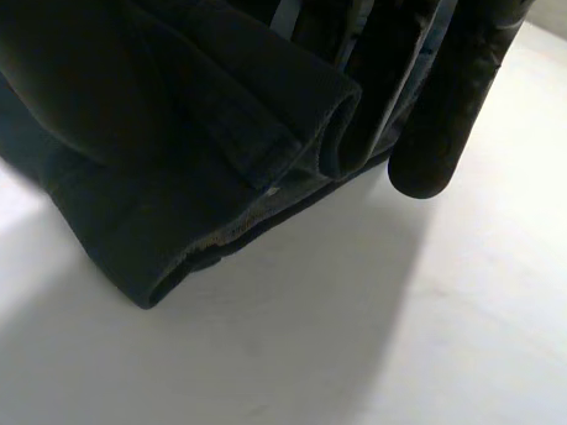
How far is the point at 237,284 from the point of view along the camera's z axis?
286 mm

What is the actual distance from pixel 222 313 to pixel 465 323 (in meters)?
0.16

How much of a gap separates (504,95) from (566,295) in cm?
21.0

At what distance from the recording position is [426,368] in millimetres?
296

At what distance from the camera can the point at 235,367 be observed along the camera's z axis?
26.1 centimetres

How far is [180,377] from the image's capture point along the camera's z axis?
0.25 meters

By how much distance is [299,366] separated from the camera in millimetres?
272

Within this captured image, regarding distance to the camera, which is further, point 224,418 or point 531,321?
point 531,321

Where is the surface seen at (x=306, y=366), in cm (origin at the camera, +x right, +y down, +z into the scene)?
(1.3, 8.4, 27.3)

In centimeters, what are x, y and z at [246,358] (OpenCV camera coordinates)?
(-2.0, 7.8, 26.5)

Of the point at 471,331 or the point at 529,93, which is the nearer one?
the point at 471,331

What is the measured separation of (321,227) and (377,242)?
40mm

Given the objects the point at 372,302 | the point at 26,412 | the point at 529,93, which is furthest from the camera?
the point at 529,93

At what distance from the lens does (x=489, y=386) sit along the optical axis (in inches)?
11.96

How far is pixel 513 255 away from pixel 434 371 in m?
0.12

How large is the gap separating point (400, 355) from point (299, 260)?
82mm

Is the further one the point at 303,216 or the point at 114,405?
the point at 303,216

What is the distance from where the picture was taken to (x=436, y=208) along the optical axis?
1.214 feet

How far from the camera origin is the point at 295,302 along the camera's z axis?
292mm

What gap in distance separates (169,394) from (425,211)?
0.725 feet

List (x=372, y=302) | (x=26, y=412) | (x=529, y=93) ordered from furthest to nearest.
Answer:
(x=529, y=93), (x=372, y=302), (x=26, y=412)

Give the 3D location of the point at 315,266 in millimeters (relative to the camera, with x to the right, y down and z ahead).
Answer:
(20, 33, 309)

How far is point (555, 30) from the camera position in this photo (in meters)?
0.57
